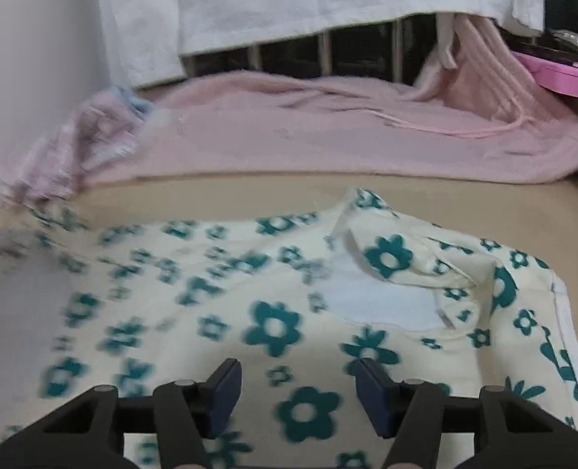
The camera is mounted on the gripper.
The actual distance between pixel x=478, y=16 and pixel x=484, y=363 is close to 51.8 centimeters.
Between pixel x=484, y=363 and pixel x=237, y=141, the lens is nearest to pixel x=484, y=363.
Pixel x=276, y=3 has a depth from the camera of 54.0 centimeters.
The Euclidean distance from pixel x=222, y=141 to pixel x=36, y=185 measures 25.5 centimeters.
Measured from the camera, pixel x=396, y=96 is 57.7 centimeters away.
The image puts pixel x=222, y=141 at a depth of 45.9 centimeters.
